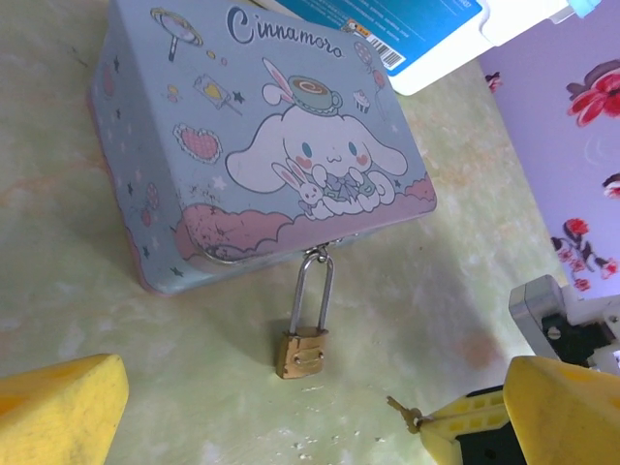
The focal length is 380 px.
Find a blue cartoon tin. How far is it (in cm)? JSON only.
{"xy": [292, 127], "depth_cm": 18.6}
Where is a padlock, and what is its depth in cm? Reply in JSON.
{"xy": [302, 354], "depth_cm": 21.5}
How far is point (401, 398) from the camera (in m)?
0.275
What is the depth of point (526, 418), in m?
0.086
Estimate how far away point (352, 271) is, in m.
0.286
